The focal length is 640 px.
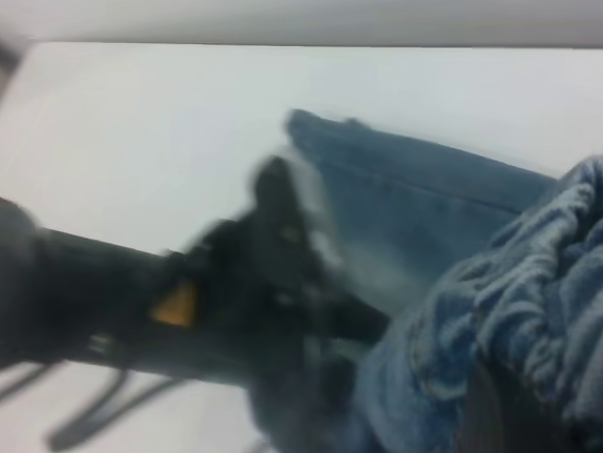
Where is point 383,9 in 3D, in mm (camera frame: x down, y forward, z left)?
(-196, 582, -74)

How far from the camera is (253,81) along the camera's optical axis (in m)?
0.657

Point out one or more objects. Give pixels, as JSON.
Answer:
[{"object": "gathered waistband", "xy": [586, 276]}]

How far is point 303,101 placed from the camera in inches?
23.58

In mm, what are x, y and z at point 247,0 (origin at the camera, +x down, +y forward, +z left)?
(-234, 664, 56)

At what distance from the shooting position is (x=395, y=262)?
0.461 m

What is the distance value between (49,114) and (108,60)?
0.123 m

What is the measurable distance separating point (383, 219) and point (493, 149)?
0.302 ft

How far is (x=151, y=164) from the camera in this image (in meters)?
0.705

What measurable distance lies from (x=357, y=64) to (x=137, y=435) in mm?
377

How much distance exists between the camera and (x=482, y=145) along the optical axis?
0.464 metres

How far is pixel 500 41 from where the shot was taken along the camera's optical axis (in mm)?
554

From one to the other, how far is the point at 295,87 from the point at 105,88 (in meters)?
0.344

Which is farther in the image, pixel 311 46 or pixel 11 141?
pixel 11 141

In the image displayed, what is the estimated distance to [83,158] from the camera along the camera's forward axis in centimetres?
80.1

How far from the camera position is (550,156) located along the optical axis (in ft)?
1.408

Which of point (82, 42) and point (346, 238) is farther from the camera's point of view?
point (82, 42)

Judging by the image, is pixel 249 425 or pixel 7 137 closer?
pixel 249 425
